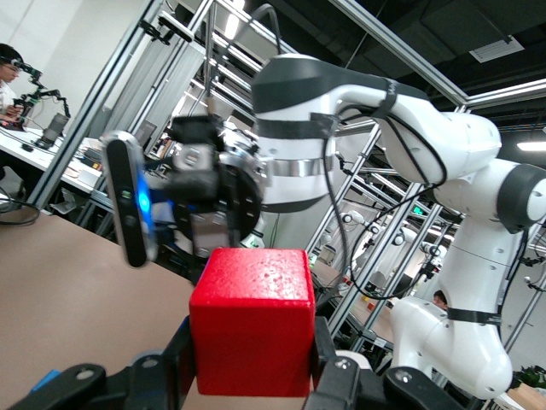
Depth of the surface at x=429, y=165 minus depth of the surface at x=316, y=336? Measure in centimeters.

Approx. 27.9 cm.

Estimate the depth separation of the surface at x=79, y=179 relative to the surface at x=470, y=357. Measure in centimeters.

Approx. 116.6 cm.

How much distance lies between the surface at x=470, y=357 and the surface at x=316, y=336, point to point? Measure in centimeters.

Approx. 57.3 cm.

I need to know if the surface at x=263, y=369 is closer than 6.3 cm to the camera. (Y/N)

N.

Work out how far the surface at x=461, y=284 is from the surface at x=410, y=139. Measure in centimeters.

Approx. 29.5 cm.

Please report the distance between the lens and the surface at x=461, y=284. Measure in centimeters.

Approx. 55.0 cm.

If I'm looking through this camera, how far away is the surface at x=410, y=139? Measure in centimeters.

Approx. 40.6 cm.

